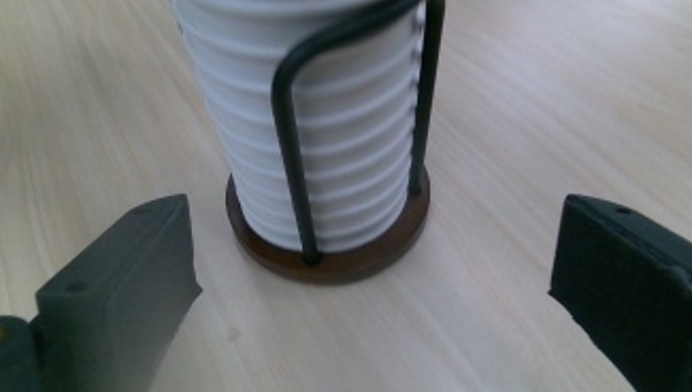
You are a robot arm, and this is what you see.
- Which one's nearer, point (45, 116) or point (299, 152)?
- point (299, 152)
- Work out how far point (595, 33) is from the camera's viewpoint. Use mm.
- ~331 millimeters
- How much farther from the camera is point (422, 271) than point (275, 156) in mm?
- ~54 millimeters
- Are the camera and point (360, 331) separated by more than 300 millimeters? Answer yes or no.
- no
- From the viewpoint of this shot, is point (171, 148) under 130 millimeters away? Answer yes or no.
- no
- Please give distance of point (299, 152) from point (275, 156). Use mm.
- ~18 millimeters
